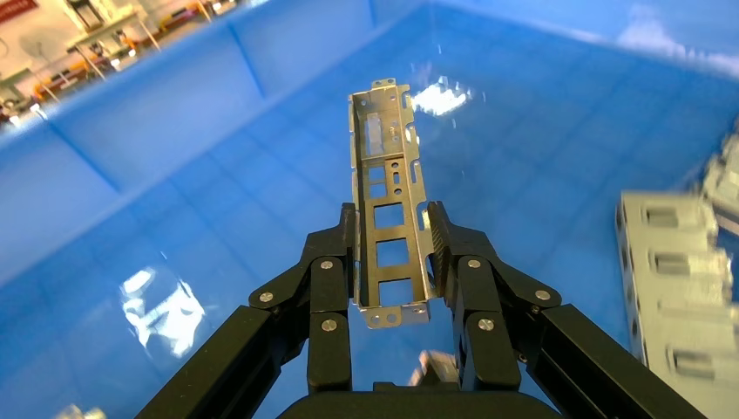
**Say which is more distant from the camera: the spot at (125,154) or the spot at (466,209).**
the spot at (125,154)

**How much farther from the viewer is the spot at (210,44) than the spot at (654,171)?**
55 millimeters

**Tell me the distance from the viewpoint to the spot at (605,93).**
252 millimeters

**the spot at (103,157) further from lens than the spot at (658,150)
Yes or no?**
yes

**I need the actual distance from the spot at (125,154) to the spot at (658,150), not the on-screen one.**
342 millimeters

